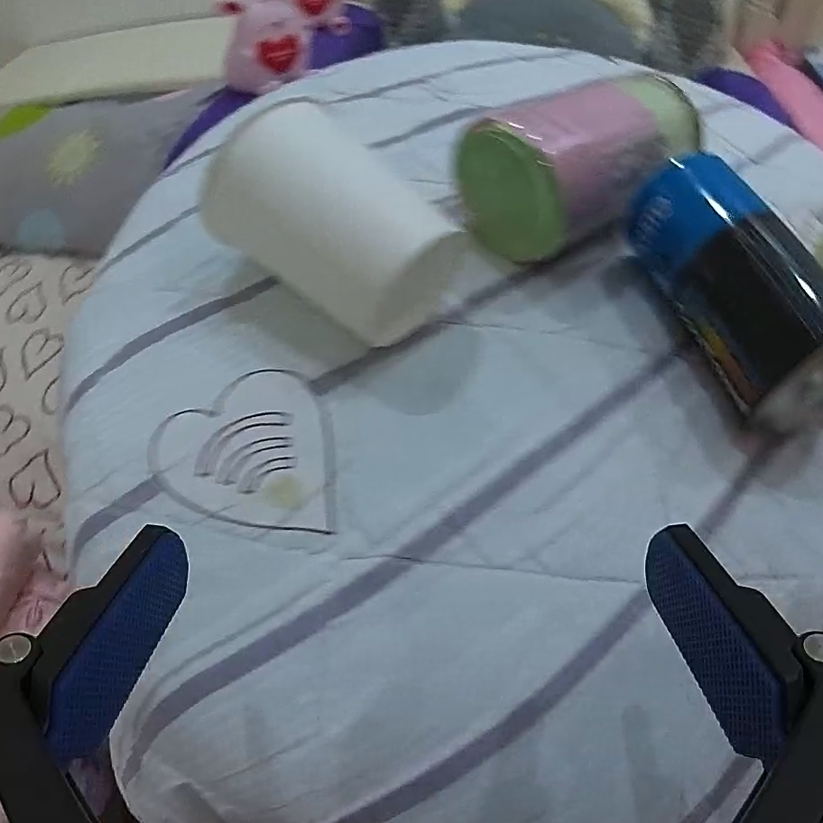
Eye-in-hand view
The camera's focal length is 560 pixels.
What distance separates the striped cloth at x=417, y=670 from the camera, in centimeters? That's 14 centimeters.
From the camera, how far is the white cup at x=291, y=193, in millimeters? About 183 millimeters from the camera.
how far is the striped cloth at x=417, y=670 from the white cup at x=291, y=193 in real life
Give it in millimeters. Estimated: 158 millimeters.
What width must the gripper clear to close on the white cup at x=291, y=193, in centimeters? That'd be about 6 centimeters.
